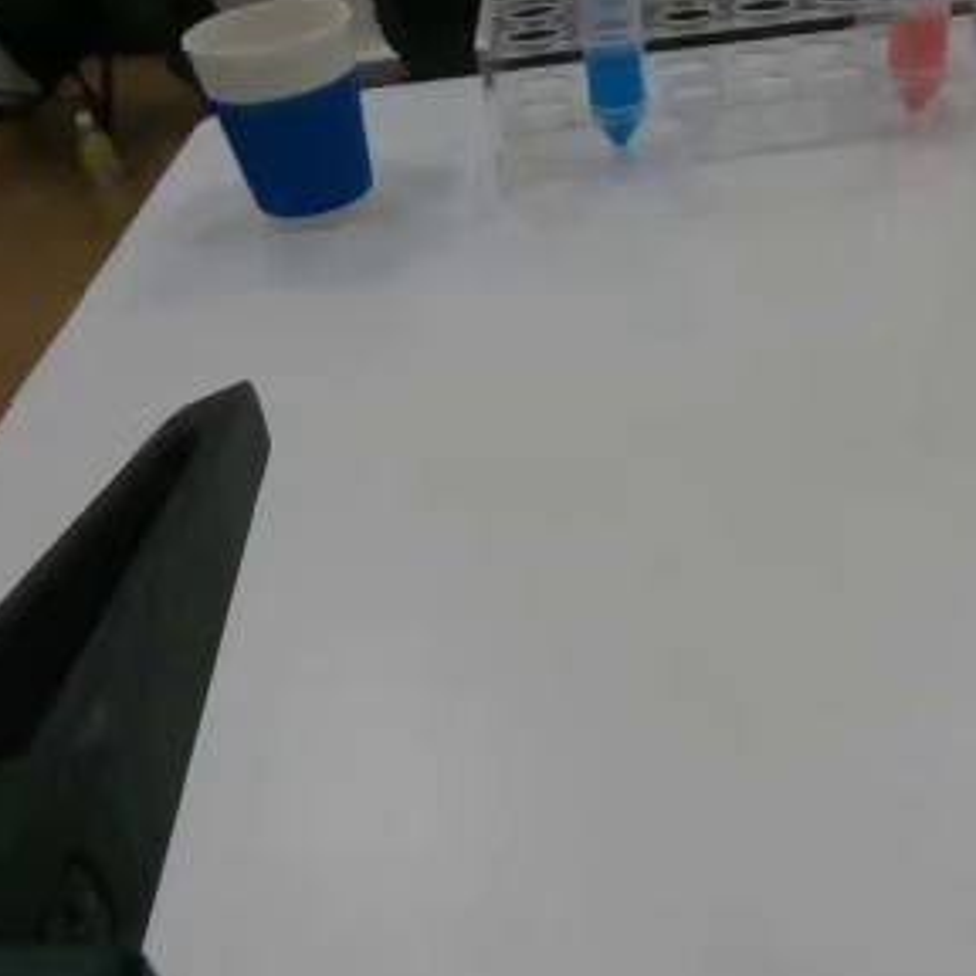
- estimated width of the blue-and-white paper cup (m): 0.06
- the blue-and-white paper cup max extent (m): 0.10
